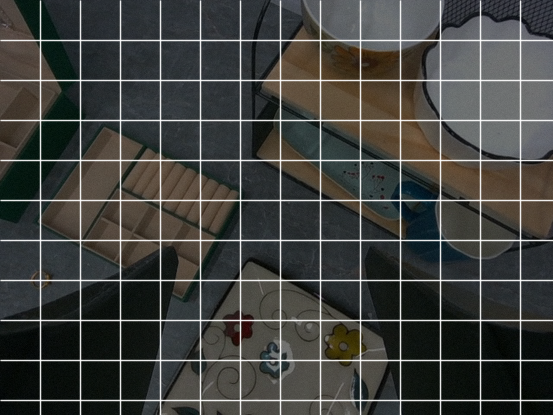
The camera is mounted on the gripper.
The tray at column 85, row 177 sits 45.1 cm from the camera.
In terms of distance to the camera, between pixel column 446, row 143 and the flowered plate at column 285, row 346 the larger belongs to the flowered plate at column 285, row 346.
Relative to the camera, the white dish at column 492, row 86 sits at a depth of 31.2 cm.
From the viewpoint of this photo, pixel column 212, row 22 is 53.0 cm away.
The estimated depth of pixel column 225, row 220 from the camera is 43.2 cm.
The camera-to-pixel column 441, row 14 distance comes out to 26.5 cm.
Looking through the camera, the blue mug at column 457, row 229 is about 33.1 cm away.
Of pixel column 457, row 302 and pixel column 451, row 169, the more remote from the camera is pixel column 451, row 169.
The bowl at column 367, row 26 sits 32.0 cm from the camera.
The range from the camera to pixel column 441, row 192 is 30.7 cm.
